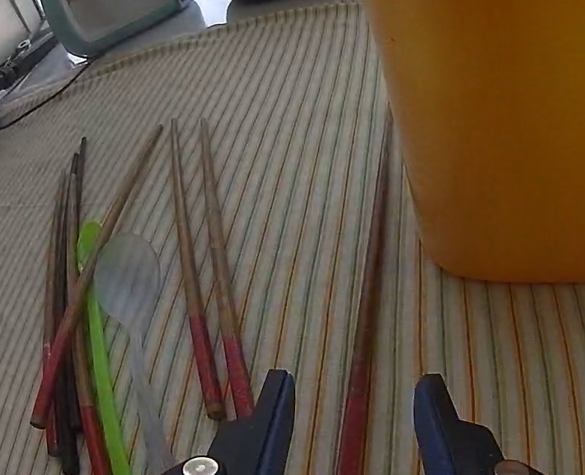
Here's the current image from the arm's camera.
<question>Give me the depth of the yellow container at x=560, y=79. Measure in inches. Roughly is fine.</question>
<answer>4 inches.</answer>
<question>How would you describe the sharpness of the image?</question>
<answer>Slightly soft and grainy</answer>
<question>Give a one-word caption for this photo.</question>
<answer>Utensils</answer>
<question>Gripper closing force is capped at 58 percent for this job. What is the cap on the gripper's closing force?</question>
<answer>The closing force is capped at 58 percent.</answer>
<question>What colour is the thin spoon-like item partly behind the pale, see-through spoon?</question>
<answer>Bright green</answer>
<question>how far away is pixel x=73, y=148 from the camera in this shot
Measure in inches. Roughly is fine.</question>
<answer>14 inches.</answer>
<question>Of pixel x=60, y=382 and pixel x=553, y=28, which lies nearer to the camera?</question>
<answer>Pixel x=553, y=28.</answer>
